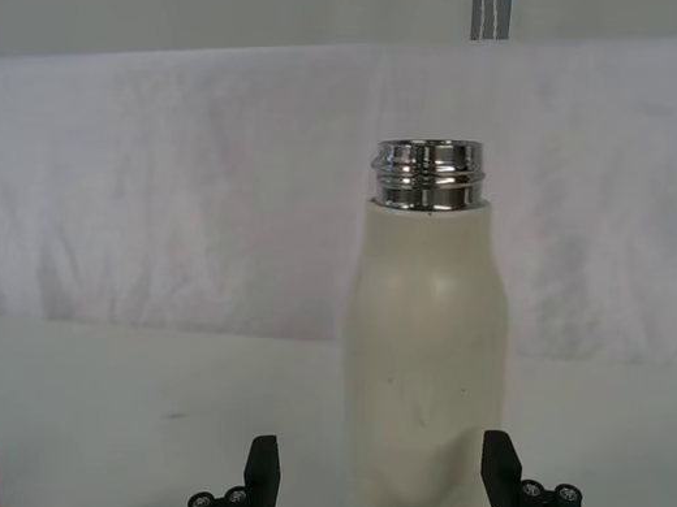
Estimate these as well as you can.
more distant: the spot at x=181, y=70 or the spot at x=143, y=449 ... The spot at x=181, y=70.
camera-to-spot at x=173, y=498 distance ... 32.8 centimeters.
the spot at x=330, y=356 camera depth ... 51.9 centimeters.
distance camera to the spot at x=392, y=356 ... 16.9 centimeters.
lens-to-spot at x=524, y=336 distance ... 56.7 centimeters.
